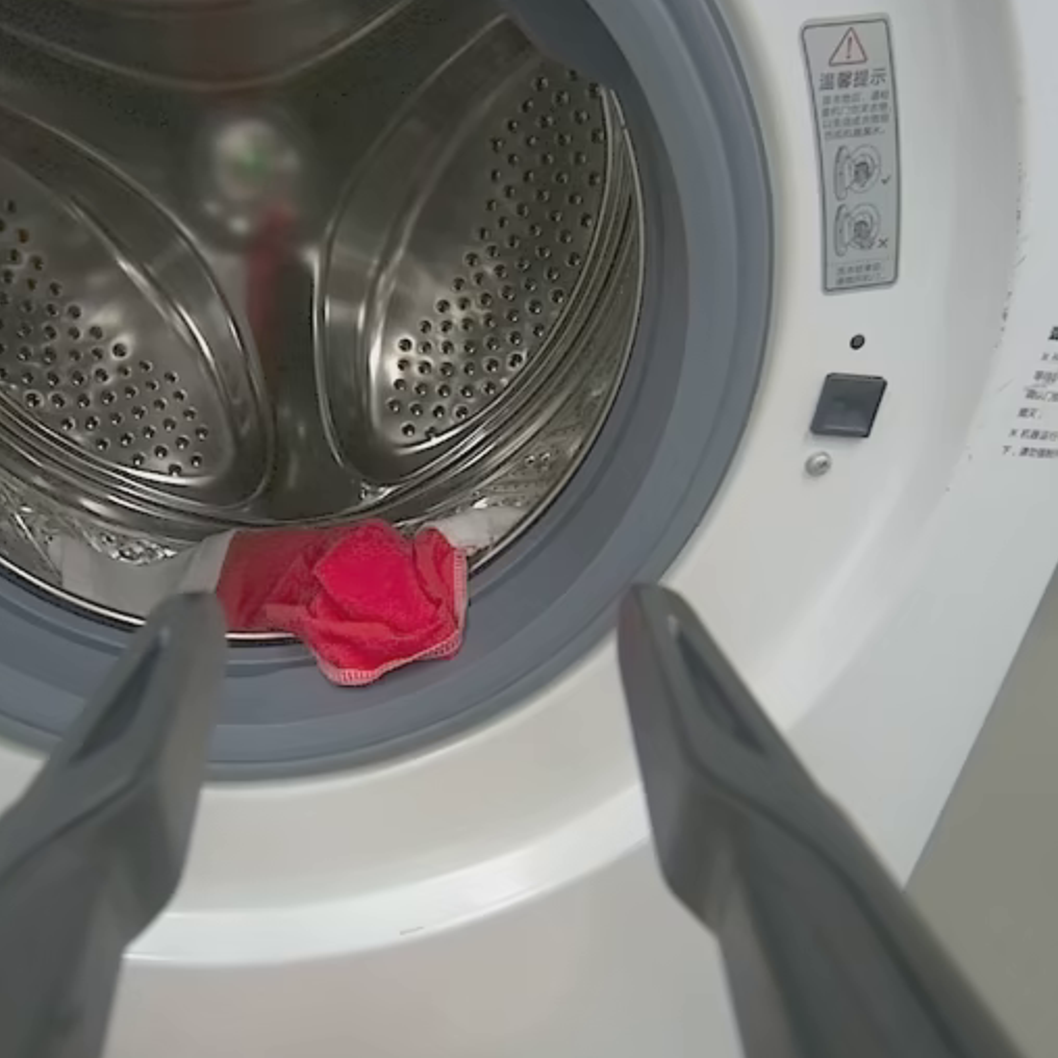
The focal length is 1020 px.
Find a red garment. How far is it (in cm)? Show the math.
Pixel: (357, 588)
Endpoints: (341, 527), (341, 684)
Span in the image = 684 - 527 = 157 px
Real span ≈ 6.9 cm
Depth = focal length * real span / span in the image = 1020 * 6.9 / 157 = 44.8 cm
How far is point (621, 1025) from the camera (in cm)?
47.5
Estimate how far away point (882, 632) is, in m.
0.38
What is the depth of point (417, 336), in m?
0.68
